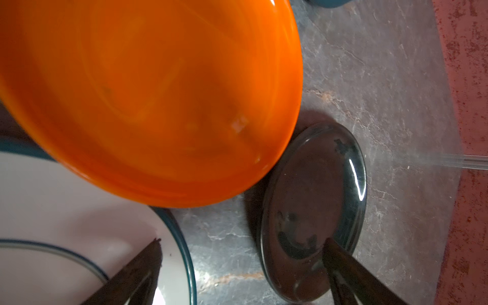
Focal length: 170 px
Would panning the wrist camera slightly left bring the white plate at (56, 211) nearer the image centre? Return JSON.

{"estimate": "yes"}

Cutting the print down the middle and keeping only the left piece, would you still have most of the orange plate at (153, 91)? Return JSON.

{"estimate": "yes"}

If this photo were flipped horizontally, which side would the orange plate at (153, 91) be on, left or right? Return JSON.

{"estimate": "right"}

